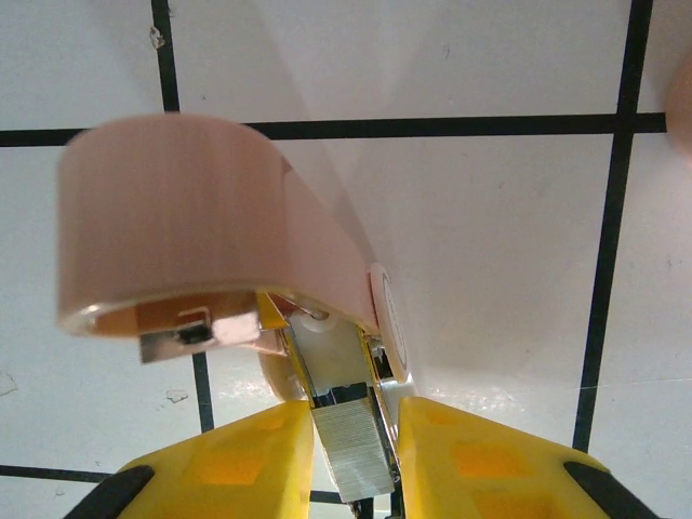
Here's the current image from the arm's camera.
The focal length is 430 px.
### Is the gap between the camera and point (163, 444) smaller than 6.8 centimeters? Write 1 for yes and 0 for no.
0

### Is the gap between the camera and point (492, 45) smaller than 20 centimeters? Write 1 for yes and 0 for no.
1

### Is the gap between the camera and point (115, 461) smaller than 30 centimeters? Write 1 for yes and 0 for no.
1

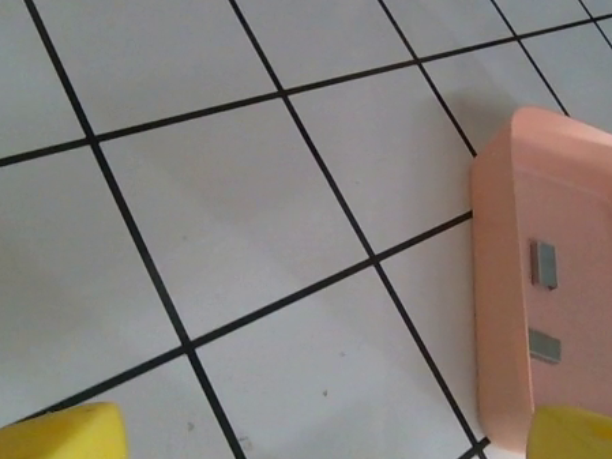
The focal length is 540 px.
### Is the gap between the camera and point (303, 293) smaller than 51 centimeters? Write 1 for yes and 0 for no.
1

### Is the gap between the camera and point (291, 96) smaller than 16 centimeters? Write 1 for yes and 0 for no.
0

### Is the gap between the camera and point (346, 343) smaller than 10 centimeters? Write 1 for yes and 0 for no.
0

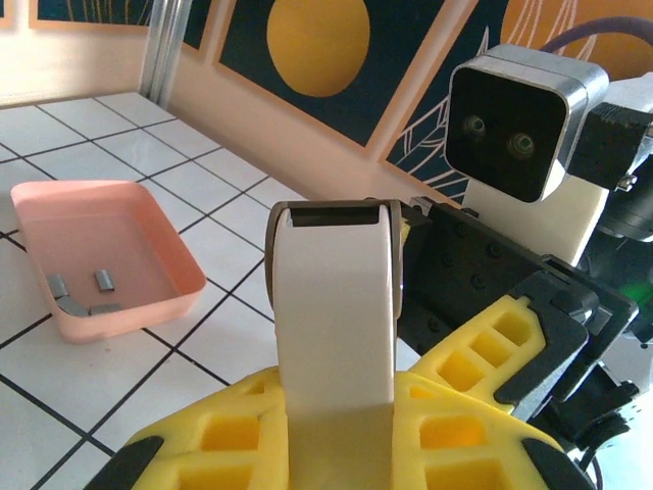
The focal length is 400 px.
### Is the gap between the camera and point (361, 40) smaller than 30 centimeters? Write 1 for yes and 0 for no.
0

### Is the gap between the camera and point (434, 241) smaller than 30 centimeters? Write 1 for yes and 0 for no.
1

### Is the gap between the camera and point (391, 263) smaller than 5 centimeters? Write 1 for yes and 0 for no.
0

